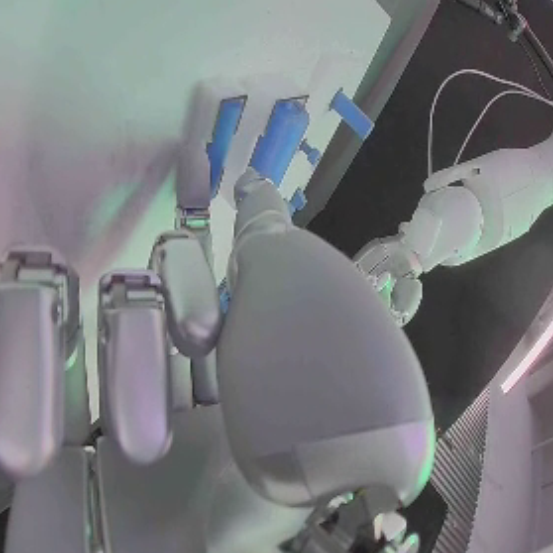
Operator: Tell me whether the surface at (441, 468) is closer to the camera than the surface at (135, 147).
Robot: no
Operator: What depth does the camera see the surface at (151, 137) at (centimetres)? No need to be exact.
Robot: 10
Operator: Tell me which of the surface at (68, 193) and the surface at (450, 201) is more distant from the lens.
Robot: surface at (450, 201)
